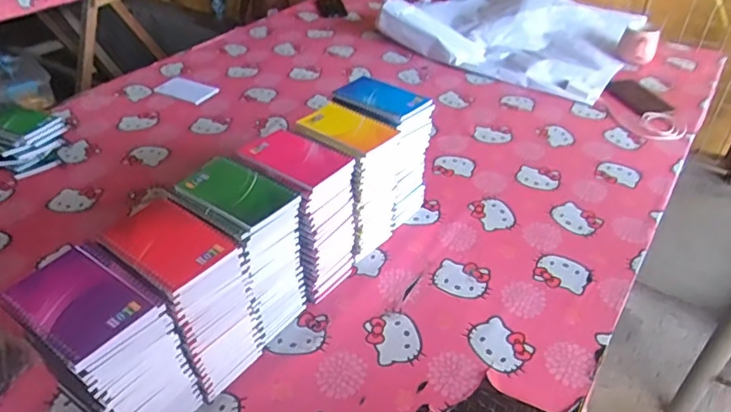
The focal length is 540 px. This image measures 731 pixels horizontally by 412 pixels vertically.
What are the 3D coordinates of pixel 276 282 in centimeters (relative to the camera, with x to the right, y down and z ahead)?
(-11.3, 9.7, 69.1)

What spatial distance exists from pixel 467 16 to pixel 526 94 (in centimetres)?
46.0

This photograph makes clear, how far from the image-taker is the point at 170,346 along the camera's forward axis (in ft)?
1.809

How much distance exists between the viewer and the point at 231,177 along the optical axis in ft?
2.182

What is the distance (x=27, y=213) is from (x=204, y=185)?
0.494 m

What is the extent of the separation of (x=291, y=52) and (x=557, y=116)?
2.496 ft

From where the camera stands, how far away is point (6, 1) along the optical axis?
2014mm

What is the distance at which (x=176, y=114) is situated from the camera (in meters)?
1.226

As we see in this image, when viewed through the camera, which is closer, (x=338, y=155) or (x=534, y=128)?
(x=338, y=155)

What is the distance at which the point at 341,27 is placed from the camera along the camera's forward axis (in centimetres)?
163.0

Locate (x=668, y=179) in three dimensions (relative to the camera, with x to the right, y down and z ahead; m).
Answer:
(0.590, -0.052, 1.058)

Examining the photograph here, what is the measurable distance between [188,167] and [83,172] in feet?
0.636

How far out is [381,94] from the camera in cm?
83.3

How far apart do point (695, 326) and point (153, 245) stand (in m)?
2.168

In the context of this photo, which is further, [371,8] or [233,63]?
[371,8]

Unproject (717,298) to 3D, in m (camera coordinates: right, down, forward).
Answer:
(1.358, 0.356, 2.090)

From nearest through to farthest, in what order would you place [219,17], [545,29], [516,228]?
[516,228], [545,29], [219,17]

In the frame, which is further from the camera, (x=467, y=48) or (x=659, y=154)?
(x=467, y=48)

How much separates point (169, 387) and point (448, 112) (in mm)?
884

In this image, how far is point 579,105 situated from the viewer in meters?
1.336

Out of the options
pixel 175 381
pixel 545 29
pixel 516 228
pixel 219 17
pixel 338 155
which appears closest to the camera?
pixel 175 381

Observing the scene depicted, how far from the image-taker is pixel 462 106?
4.250 feet

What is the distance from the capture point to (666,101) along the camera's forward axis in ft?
4.558
